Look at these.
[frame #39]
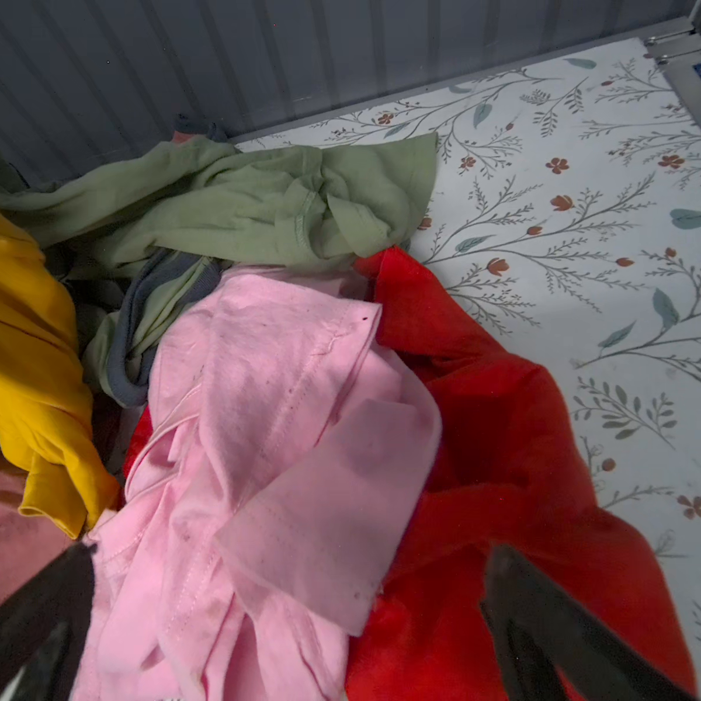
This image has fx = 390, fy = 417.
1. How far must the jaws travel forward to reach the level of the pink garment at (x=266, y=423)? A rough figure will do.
0.08 metres.
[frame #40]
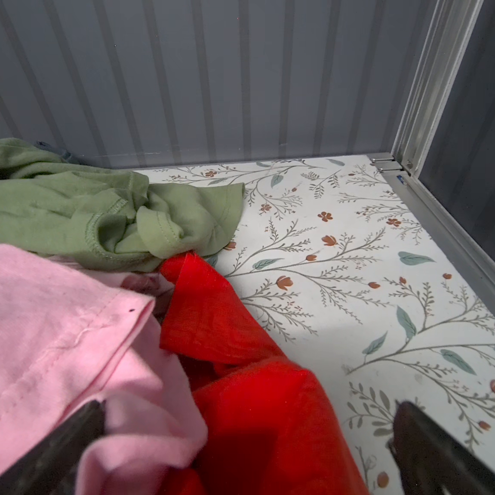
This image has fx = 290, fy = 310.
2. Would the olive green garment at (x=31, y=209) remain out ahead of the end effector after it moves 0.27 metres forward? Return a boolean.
False
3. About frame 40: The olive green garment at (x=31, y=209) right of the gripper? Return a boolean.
False
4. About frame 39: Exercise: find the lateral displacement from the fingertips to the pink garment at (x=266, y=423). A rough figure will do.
0.01 metres to the left.
